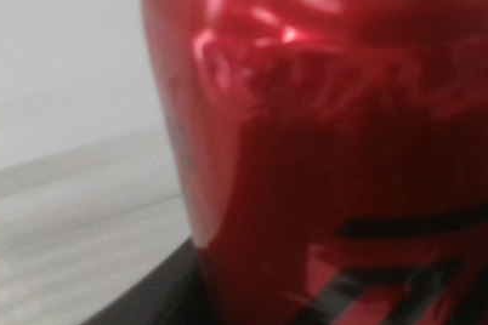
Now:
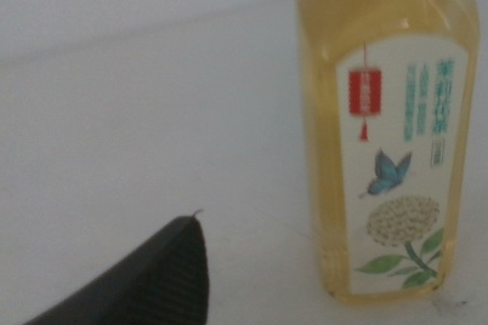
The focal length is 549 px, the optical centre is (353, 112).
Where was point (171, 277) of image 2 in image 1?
on the gripper
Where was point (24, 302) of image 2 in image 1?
out of view
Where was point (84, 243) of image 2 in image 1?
out of view
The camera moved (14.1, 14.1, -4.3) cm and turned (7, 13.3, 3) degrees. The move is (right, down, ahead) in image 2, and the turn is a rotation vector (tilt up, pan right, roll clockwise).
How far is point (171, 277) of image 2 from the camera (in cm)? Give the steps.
Same point in image 1: it moves with the camera, so can't triangulate
Depth ≈ 10.1 cm
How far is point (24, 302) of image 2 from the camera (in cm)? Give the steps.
Same point in image 1: out of view, so can't triangulate
Depth ≈ 24.4 cm
